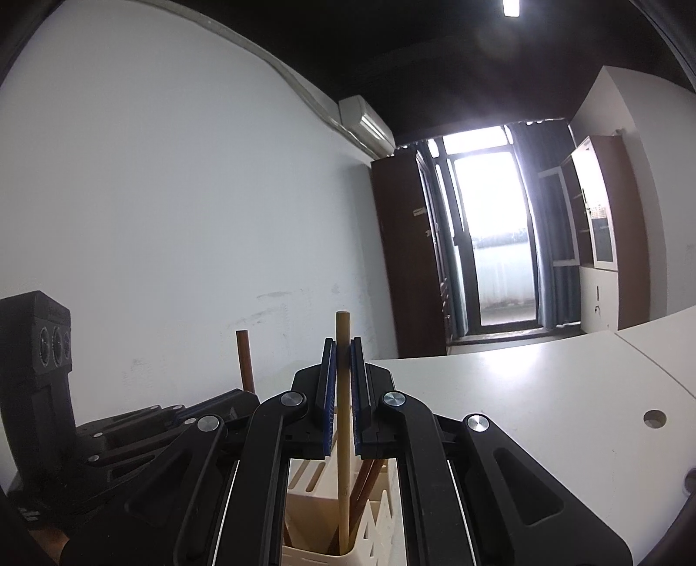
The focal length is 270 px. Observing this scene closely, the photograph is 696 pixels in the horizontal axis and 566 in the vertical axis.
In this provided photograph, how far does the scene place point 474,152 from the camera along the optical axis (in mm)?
2691

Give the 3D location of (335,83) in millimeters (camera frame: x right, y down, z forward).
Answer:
(-112, -1709, 1799)

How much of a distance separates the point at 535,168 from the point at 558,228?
2.324 feet

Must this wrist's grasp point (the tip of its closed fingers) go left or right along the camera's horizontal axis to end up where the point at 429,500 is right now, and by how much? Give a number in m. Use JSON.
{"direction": "right", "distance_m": 0.019}

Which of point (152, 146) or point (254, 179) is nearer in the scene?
point (152, 146)

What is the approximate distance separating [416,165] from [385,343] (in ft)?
4.769

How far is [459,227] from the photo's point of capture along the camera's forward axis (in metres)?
2.892

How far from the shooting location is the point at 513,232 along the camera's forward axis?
8.659 ft

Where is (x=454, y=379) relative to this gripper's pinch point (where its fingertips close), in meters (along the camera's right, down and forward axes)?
(0.258, 0.196, 0.465)

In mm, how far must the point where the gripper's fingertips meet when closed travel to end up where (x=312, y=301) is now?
1151

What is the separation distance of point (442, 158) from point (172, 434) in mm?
3472

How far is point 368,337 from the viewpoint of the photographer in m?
1.779

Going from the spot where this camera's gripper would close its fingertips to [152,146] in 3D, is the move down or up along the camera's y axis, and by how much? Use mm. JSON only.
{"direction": "up", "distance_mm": 466}

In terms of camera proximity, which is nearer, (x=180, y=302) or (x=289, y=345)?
(x=180, y=302)

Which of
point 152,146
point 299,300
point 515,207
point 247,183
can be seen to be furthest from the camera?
point 515,207

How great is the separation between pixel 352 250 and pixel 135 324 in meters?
1.370

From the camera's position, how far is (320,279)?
136.0 centimetres

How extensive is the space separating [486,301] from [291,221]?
2.624 m

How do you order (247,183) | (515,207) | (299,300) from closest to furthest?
(247,183)
(299,300)
(515,207)

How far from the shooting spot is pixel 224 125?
84.7 cm

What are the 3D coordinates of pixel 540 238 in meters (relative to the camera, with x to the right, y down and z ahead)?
(2.059, -0.505, 2.308)

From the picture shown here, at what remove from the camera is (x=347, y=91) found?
195.7 centimetres

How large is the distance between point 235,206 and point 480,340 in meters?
2.673

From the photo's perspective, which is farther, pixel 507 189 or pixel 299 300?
pixel 507 189

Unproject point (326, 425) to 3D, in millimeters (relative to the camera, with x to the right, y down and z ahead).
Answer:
(-8, 47, 81)

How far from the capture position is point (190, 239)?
719mm

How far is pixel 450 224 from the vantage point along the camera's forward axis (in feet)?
9.502
